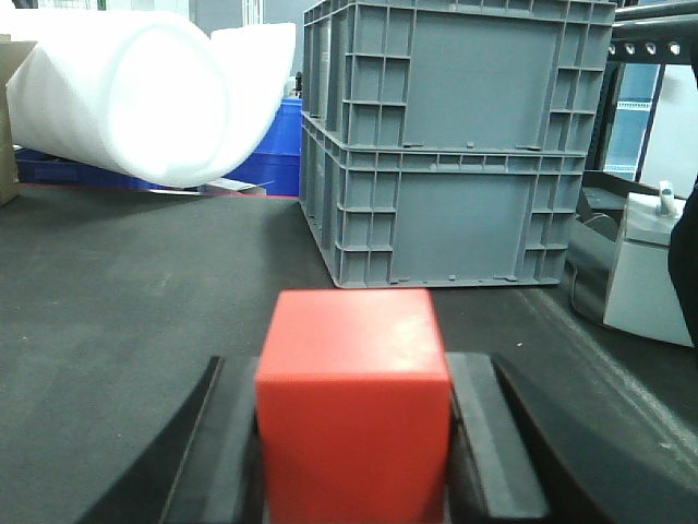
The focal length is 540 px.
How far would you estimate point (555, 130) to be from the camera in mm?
837

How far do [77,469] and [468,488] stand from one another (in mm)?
488

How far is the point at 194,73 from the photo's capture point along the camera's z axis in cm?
118.1

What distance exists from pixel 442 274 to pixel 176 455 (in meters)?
0.820

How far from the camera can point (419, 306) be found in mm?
106

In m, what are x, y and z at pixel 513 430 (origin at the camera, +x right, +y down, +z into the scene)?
(0.025, 0.029, 0.084)

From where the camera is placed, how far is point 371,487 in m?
0.093

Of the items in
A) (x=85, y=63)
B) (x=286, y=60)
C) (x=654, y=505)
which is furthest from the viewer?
(x=286, y=60)

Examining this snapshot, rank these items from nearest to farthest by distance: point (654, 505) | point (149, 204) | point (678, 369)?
point (654, 505) → point (678, 369) → point (149, 204)

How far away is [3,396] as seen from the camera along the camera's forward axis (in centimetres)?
55.4

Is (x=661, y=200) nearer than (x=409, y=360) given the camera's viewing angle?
No

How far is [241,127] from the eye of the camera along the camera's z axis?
1.345 m

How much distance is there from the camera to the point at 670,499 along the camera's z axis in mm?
63

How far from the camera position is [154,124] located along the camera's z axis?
3.764 ft

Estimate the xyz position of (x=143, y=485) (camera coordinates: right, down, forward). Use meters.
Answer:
(-0.028, 0.032, 0.073)

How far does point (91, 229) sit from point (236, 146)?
42.1 centimetres

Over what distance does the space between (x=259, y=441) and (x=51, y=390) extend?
58.0 cm

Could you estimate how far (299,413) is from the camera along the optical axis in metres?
0.087

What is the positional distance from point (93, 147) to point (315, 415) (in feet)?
3.843

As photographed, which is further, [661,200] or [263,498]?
[661,200]

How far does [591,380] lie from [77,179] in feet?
4.161

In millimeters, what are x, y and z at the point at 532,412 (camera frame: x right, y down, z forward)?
(28, 26, 83)

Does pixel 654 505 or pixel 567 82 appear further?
pixel 567 82
